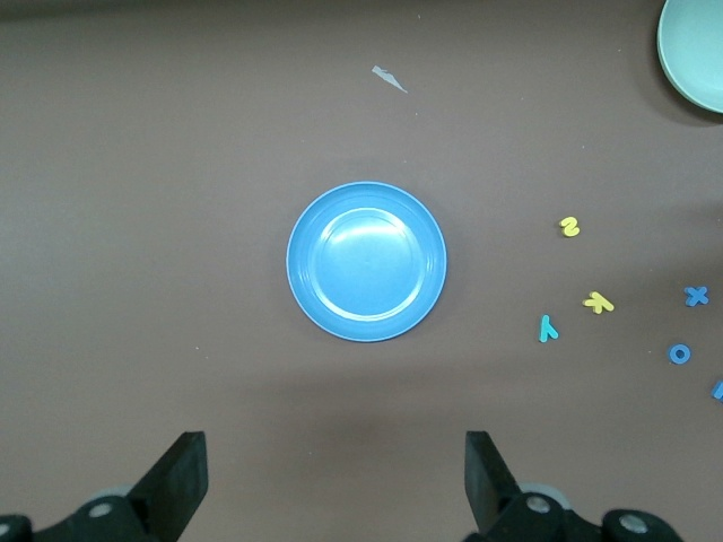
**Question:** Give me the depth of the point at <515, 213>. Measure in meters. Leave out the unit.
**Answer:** 0.558

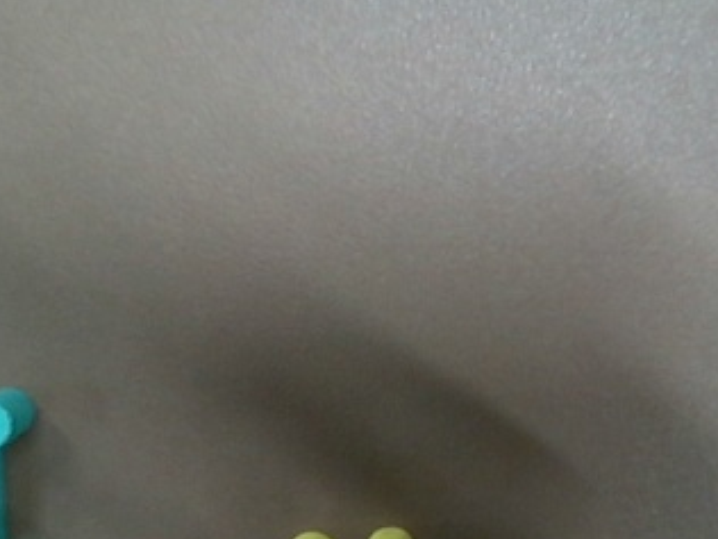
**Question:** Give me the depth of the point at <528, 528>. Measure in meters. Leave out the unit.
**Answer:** 0.141

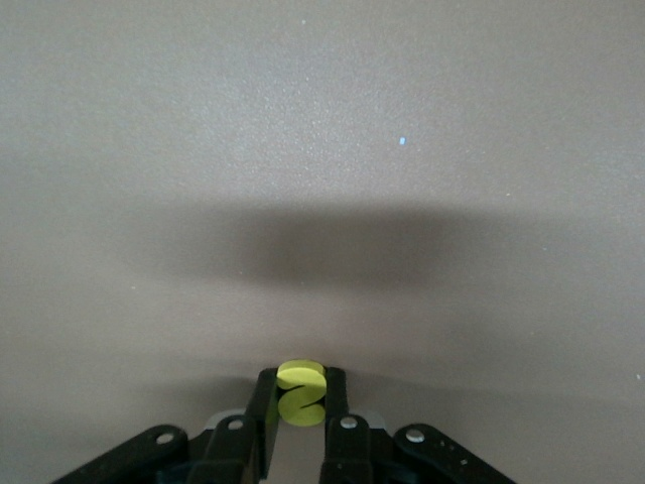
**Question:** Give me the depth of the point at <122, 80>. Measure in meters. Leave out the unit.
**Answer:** 0.143

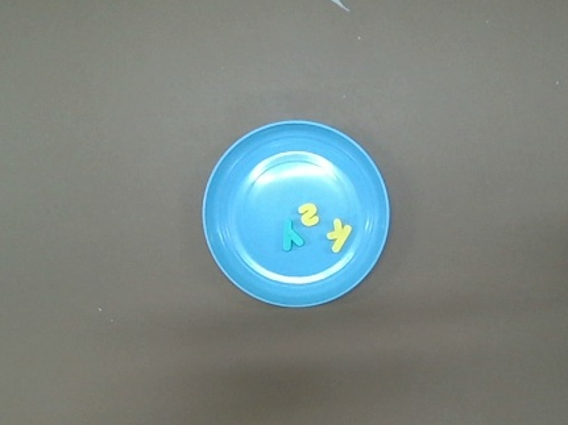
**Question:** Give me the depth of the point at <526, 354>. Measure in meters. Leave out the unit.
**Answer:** 0.556

